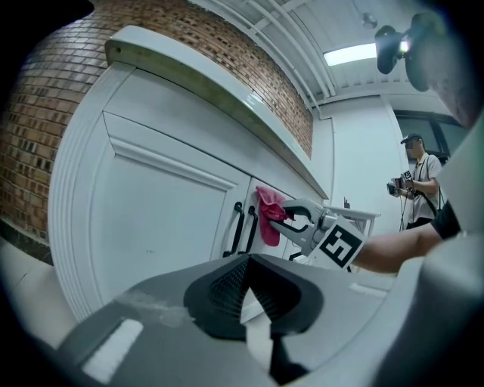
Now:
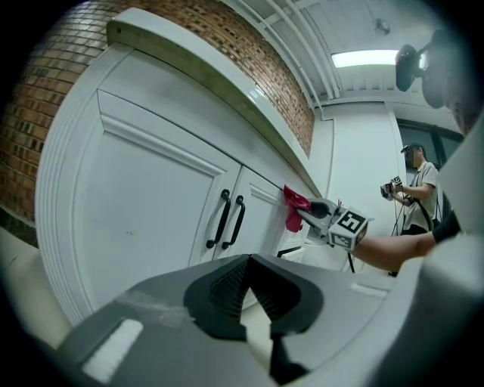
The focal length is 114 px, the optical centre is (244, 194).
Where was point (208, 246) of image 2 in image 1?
[224, 257]
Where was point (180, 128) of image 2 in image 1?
[191, 147]
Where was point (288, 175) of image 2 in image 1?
[294, 181]
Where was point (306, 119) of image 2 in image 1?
[305, 119]
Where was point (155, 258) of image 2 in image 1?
hidden
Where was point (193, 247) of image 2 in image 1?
[210, 259]
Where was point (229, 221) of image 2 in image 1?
[243, 231]
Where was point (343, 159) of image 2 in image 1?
[345, 156]
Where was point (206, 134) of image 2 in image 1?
[216, 151]
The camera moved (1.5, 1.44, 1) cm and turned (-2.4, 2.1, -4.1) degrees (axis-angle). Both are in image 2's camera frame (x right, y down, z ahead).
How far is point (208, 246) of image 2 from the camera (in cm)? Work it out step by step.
Match in image 1: (224, 257)
Lens distortion: small
With the camera's turn undone = (224, 257) rotated by (2.4, -2.1, 4.1) degrees = (216, 250)
Parallax in x = 216 − 208 = 8 px, too small to triangulate
Estimated depth ≈ 21.2 cm
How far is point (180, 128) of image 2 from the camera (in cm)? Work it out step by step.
Match in image 1: (191, 147)
Lens distortion: too large to triangulate
Estimated depth ≈ 14.7 cm
